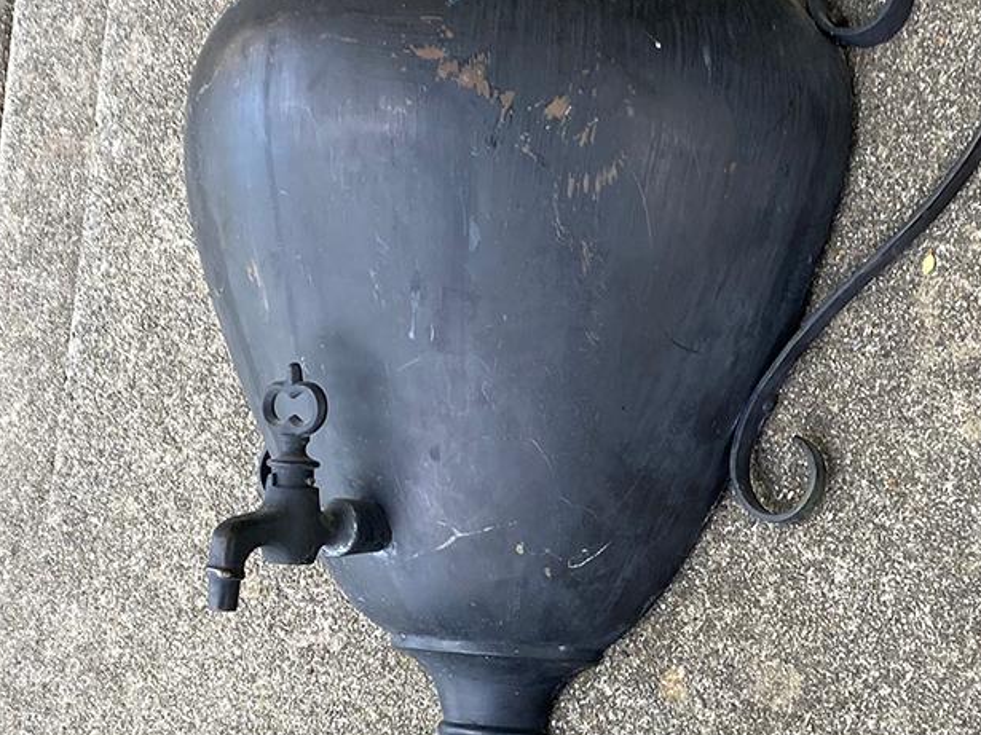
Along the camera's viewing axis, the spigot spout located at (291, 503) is 1.081 meters out.
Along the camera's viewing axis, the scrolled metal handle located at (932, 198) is 1.123 meters out.
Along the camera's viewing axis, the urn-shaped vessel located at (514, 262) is 1.064 meters out.
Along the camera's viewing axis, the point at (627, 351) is 1.091 meters out.
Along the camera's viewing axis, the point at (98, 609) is 1.424 meters out.
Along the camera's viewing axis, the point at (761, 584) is 1.179 meters out.
